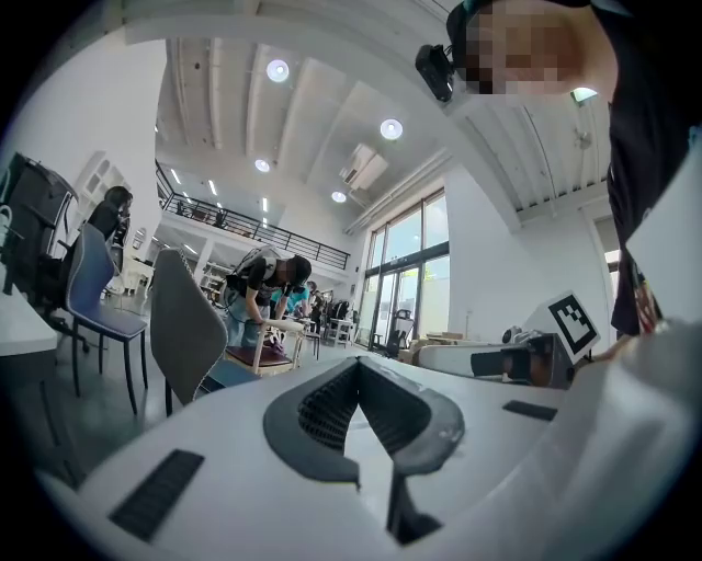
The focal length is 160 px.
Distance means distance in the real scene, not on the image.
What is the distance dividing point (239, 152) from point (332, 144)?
3772 millimetres

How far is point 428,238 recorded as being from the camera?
12.589 feet

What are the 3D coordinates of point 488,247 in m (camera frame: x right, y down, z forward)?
(2.141, -0.476, 2.194)

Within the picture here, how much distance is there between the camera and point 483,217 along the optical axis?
7.732 ft

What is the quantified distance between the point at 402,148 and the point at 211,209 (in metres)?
6.499

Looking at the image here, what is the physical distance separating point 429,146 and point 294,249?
5317 millimetres

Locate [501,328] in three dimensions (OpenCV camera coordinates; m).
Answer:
(2.001, 0.694, 1.754)

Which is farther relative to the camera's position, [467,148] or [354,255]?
[354,255]

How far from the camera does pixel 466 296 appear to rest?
235.7 centimetres

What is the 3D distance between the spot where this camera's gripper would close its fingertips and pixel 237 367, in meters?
0.830

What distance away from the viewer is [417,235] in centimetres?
422.3

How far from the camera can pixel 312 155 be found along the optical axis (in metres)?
4.872

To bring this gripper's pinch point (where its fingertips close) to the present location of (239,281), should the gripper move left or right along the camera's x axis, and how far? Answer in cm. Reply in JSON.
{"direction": "left", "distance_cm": 94.4}

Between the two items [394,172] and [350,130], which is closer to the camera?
[350,130]

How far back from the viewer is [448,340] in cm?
204.7

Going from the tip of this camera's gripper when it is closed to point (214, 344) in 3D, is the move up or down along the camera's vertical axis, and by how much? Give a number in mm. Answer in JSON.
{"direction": "down", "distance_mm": 98}

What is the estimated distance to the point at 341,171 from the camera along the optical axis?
15.188 ft

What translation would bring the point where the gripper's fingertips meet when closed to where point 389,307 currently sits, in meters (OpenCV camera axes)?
(0.969, 0.766, 4.263)

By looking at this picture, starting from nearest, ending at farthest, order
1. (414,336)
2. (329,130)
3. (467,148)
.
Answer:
(467,148)
(414,336)
(329,130)

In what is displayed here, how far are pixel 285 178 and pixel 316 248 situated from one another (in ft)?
10.626

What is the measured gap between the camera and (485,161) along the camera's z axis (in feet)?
3.808

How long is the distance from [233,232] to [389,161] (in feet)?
18.038

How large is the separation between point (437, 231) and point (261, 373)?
413.0cm

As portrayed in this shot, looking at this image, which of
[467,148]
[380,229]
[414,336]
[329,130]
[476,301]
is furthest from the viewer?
[380,229]

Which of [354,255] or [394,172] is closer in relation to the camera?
[394,172]

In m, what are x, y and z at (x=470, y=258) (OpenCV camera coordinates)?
(1.963, -0.321, 2.466)

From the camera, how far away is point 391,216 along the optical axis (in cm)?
527.7
